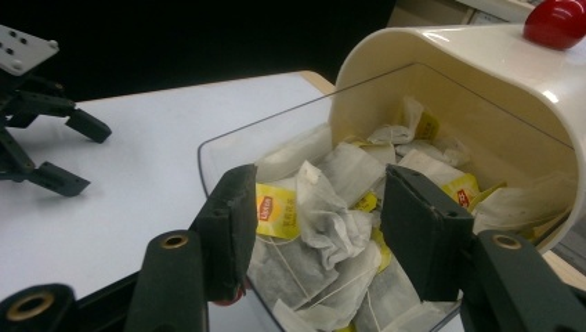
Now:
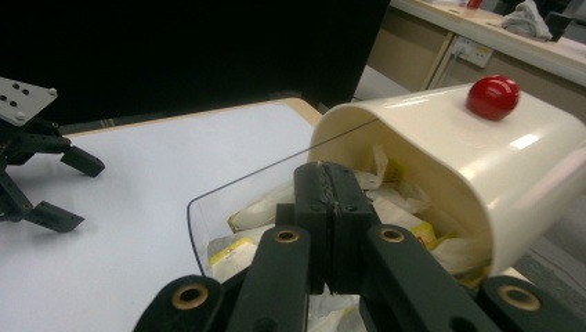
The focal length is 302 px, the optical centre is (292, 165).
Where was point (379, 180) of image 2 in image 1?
[412, 133]
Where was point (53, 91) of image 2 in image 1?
[54, 44]
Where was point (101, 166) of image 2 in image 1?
[108, 131]
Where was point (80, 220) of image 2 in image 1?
[86, 183]
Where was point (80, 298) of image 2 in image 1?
[87, 261]
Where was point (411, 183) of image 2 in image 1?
[447, 136]
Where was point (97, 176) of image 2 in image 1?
[104, 142]
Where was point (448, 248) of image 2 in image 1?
[499, 199]
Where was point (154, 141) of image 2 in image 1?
[162, 109]
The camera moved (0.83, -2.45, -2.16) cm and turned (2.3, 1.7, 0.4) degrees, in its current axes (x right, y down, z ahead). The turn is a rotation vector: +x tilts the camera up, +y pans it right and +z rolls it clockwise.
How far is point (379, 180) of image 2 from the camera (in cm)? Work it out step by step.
Same point in image 1: (412, 133)
Lens distortion: small
Without the rotation = (412, 133) rotated by (-2.3, -1.7, -0.4) degrees = (401, 145)
Parallax in y = 145 - 180 = -35 px
Pixels from centre = 145 - 165 = -20 px
Depth = (focal length · move down - pixels from centre · move ahead) / parallax = (302 · (-2.45) - (-20) · (-2.16)) / (-35) = (-739.9 - 43.2) / (-35) = -783.1 / (-35) = 22.4 cm
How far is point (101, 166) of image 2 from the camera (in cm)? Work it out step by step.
Same point in image 1: (108, 131)
Lens distortion: small
Without the rotation = (108, 131) rotated by (-2.3, -1.7, -0.4) degrees = (96, 144)
Parallax in y = 144 - 166 = -22 px
Pixels from centre = 144 - 165 = -21 px
Depth = (focal length · move down - pixels from centre · move ahead) / parallax = (302 · (-2.45) - (-21) · (-2.16)) / (-22) = (-739.9 - 45.36) / (-22) = -785.26 / (-22) = 35.7 cm
